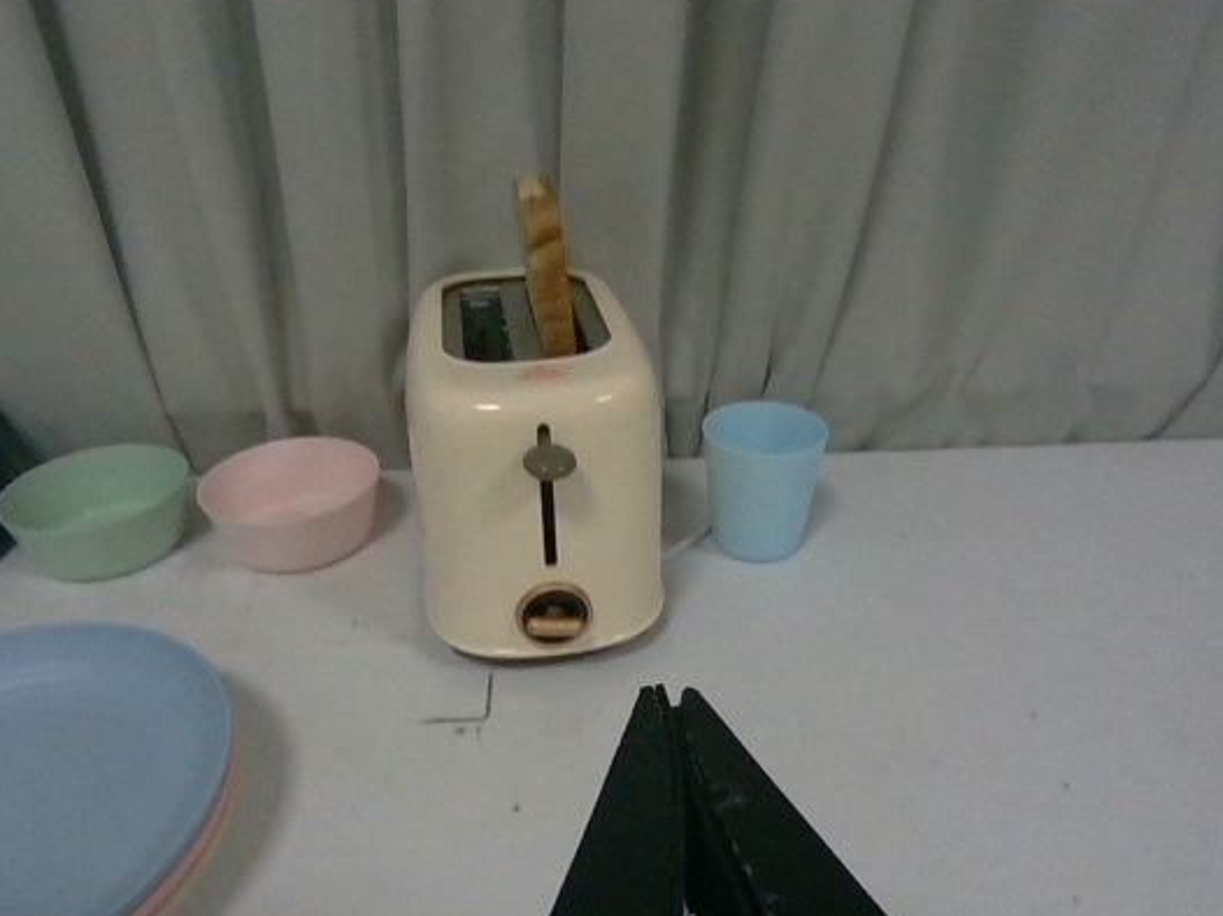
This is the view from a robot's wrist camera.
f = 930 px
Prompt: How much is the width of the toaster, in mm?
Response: 126 millimeters

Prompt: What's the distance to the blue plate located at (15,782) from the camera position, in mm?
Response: 436 millimeters

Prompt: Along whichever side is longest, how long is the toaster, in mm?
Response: 191 millimeters

